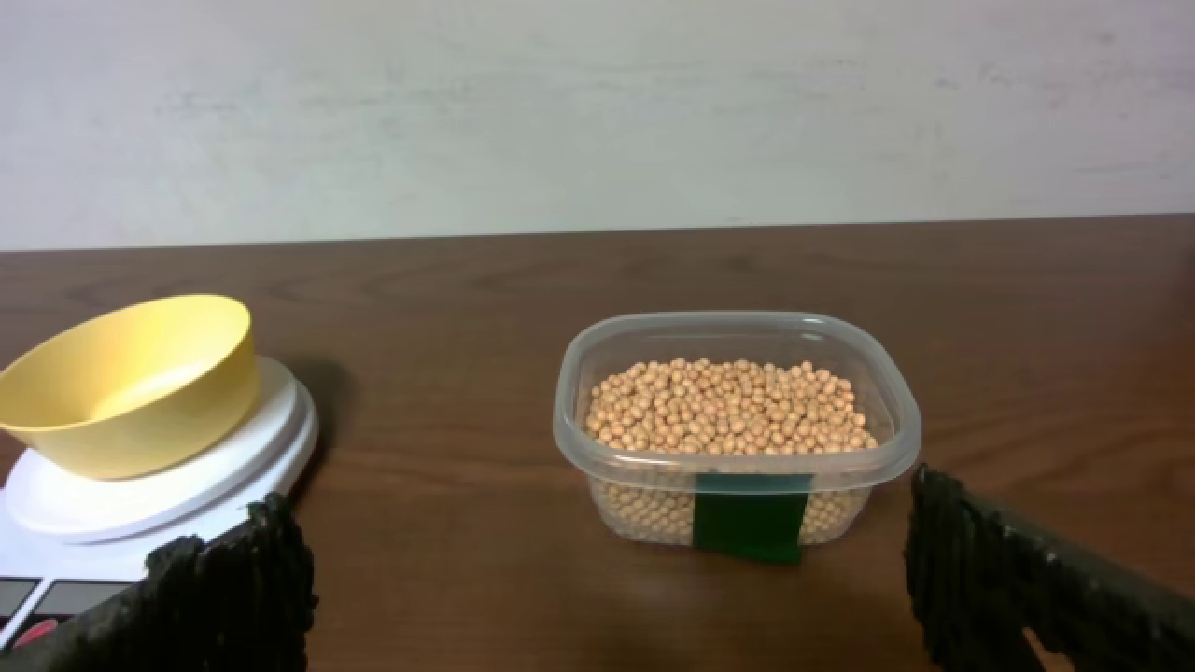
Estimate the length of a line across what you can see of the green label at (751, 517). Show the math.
Physical size ≈ 4.6 cm
Endpoints: (694, 514), (802, 520)
Apparent size = √((802 - 694)² + (520 - 514)²) = 108 px
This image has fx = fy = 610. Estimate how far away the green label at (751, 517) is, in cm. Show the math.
Depth = focal length · physical size / apparent size = 610 · 4.6 / 108 = 26.0 cm
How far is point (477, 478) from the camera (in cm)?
33.8
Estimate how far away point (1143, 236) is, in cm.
54.4
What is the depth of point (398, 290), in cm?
53.8
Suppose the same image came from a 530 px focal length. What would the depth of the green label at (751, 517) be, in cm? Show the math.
Depth = focal length · physical size / apparent size = 530 · 4.6 / 108 = 22.6 cm
